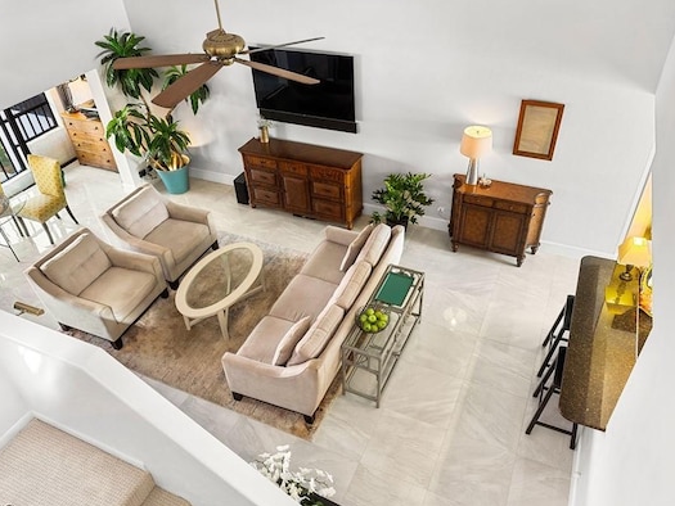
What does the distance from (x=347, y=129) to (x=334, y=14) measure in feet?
4.05

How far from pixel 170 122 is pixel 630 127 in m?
5.57

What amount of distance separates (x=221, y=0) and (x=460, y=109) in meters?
2.93

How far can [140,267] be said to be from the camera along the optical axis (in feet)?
17.7

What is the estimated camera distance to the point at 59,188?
6.44 metres

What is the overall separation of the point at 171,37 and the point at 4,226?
132 inches

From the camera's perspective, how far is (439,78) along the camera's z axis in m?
5.39

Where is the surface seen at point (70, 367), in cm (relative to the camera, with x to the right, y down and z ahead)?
(-152, 65, 300)

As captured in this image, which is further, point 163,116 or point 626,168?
point 163,116

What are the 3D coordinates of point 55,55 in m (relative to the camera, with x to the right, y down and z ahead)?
(-3.14, -2.20, 5.87)

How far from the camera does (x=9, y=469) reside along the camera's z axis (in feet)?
11.0

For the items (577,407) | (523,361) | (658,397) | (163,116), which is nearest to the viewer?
(658,397)

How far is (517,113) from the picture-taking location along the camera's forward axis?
5259mm

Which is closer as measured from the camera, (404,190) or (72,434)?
(72,434)

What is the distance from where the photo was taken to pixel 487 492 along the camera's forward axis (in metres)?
3.91

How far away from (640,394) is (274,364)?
272 cm

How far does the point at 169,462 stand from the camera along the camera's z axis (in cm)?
317

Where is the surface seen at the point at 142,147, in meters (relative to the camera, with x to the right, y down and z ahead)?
(-2.58, -1.40, 6.93)

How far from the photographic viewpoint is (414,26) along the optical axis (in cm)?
518

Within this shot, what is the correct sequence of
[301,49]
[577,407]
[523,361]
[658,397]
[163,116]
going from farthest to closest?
[163,116]
[301,49]
[523,361]
[577,407]
[658,397]

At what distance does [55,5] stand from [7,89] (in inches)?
42.4

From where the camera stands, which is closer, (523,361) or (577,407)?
(577,407)

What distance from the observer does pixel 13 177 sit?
25.4ft
